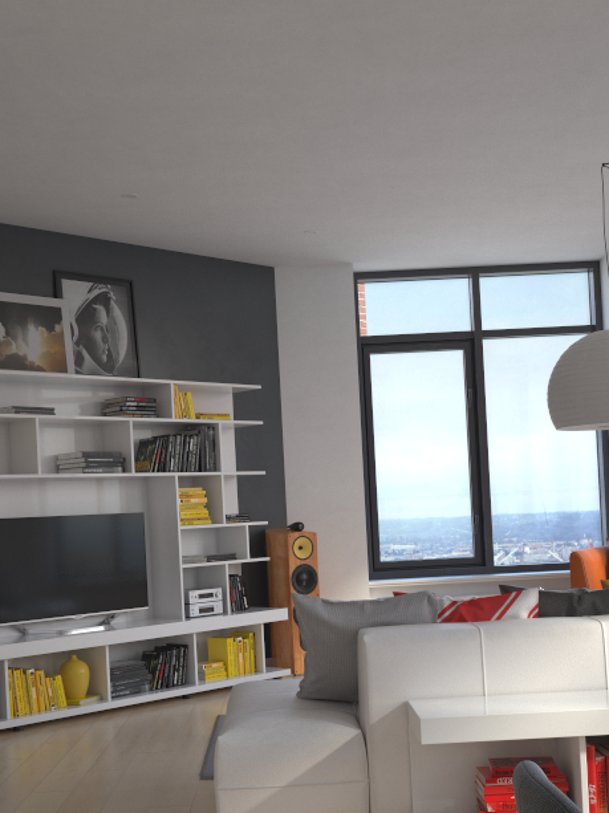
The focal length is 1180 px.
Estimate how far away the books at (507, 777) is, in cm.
379.9
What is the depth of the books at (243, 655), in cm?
807.1
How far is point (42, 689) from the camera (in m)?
6.823
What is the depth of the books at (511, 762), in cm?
378.9
